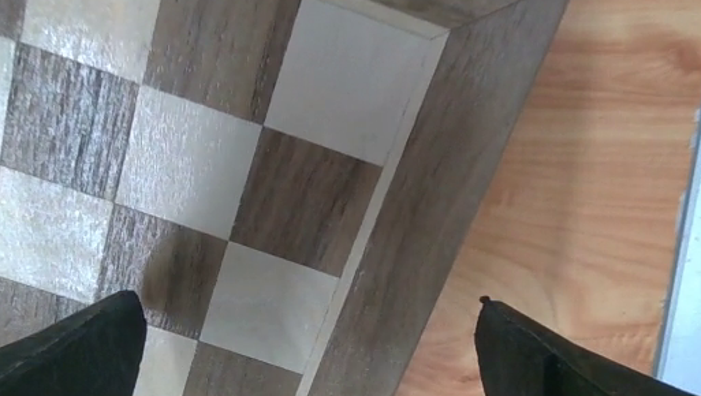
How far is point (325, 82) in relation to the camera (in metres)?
0.130

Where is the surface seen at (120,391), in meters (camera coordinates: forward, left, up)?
(0.129, 0.052, -0.044)

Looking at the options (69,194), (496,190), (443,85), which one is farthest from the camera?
(496,190)

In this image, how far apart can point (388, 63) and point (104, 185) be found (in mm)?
76

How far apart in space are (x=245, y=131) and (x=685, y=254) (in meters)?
0.131

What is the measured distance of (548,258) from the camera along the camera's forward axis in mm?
174

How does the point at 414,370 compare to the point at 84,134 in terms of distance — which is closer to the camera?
the point at 84,134

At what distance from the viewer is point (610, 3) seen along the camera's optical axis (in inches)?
6.09

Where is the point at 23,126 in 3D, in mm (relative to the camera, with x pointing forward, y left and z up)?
(141, 80, 17)

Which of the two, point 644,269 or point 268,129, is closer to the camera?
point 268,129

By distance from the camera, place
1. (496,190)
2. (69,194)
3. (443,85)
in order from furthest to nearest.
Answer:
(496,190) → (69,194) → (443,85)

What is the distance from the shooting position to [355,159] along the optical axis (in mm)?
134

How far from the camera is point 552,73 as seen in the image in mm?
160

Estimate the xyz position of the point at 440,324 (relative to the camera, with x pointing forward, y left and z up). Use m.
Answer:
(0.180, -0.028, -0.039)

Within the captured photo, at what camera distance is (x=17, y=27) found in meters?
0.135

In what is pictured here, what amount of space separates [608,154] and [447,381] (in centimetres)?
8.4

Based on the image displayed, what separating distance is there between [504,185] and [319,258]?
0.059 m

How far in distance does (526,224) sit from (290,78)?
0.083 metres

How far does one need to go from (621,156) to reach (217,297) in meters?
0.117

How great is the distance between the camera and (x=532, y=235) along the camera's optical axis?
0.172 meters

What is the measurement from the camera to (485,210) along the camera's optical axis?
170 mm

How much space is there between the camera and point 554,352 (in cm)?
10.1
